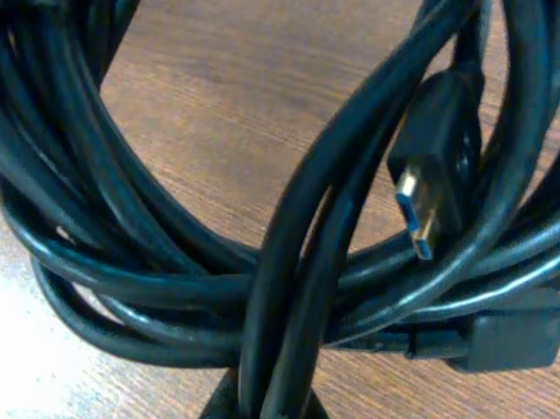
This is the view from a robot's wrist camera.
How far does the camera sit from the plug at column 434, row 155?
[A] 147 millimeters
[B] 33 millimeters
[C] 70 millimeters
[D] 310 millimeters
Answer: C
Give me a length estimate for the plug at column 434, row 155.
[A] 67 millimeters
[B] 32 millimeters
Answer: B
